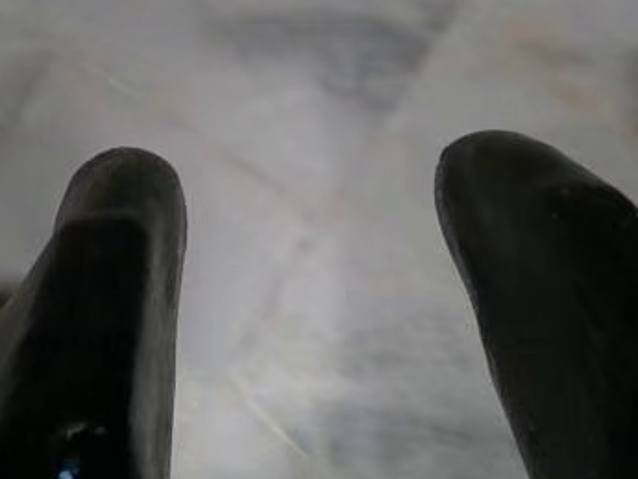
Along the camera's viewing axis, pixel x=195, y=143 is 64.2 centimetres out.
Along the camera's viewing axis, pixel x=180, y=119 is 63.8 centimetres out.
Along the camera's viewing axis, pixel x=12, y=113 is 61.1 centimetres out.
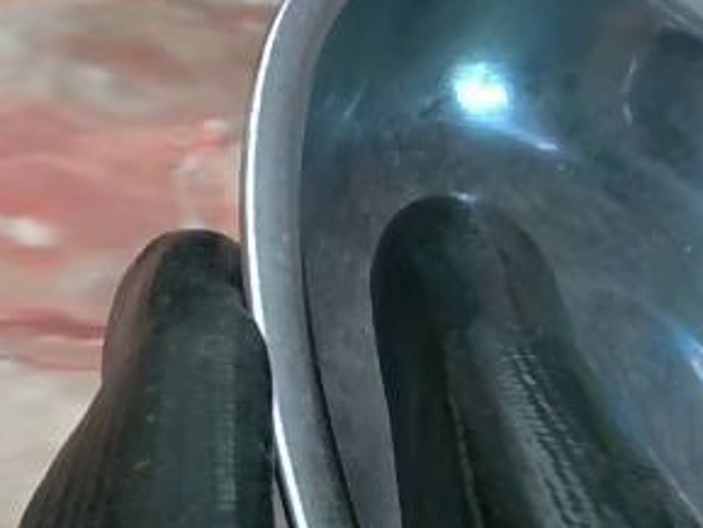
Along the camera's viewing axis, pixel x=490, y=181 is 18.1 centimetres out.
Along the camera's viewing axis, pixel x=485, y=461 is 6.7 centimetres out.
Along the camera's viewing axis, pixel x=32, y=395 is 27.3 centimetres out.
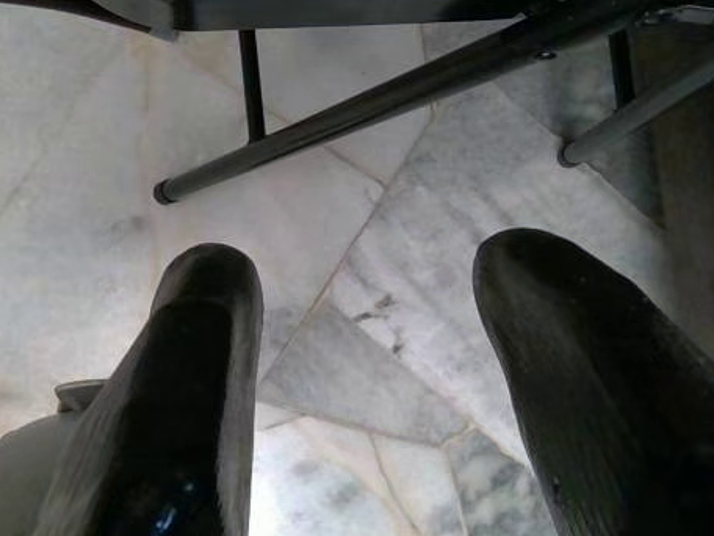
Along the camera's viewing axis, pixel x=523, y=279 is 8.9 centimetres out.
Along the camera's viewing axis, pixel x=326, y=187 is 66.3 centimetres out.
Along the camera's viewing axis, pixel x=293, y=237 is 65.8 centimetres out.
